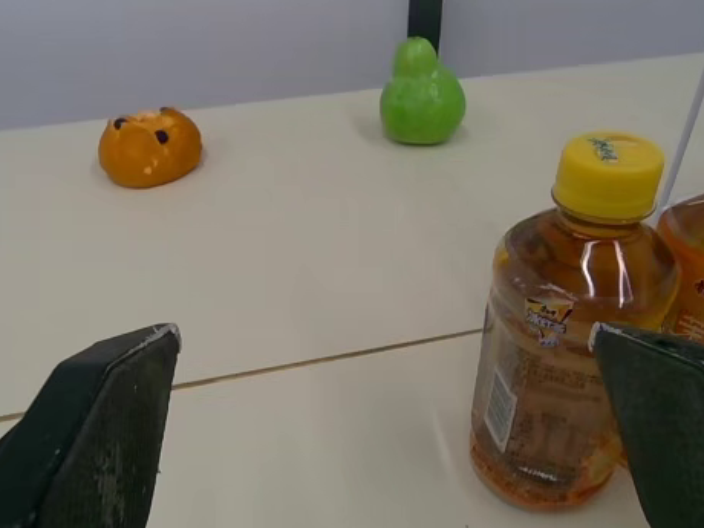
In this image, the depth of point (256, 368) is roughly 31.9cm.
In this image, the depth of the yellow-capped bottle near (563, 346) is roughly 19.9cm.
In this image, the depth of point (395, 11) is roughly 79.6cm.
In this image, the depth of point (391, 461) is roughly 27.2cm.
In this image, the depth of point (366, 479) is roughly 26.4cm.
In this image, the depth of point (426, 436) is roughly 28.3cm.
